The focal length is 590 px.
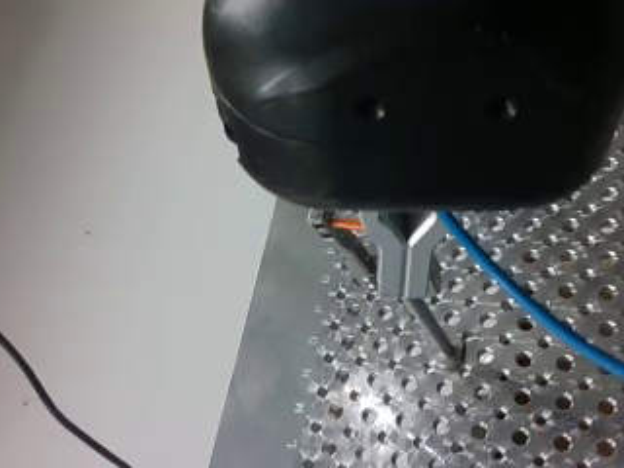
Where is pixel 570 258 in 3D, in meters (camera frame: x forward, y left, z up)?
(0.319, -0.143, -0.013)

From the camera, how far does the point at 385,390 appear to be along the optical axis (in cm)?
32.3

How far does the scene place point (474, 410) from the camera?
299 mm

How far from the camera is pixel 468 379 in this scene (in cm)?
30.7

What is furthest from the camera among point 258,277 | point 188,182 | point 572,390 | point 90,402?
point 188,182

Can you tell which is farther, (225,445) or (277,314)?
(277,314)

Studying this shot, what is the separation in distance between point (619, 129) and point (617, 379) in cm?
14.8

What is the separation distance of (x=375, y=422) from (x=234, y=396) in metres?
0.089

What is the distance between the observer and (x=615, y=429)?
271 millimetres

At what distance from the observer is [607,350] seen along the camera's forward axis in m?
0.288

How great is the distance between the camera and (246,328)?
373mm

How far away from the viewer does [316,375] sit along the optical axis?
343mm

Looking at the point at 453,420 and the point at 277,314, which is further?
the point at 277,314

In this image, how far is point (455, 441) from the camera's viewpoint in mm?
297

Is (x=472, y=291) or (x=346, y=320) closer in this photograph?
(x=472, y=291)

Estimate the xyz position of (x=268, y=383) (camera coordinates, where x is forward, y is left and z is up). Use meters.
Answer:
(0.352, 0.026, -0.089)

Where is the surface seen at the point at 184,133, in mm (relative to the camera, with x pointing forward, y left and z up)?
(494, 103, 81)

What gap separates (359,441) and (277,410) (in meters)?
0.053

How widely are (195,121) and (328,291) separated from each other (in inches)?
8.26

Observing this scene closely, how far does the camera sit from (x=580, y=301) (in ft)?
0.996

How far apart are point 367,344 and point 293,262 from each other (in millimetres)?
77

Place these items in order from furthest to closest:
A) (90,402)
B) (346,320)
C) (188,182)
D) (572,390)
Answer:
(188,182) > (90,402) > (346,320) > (572,390)

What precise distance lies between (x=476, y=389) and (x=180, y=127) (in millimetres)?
322
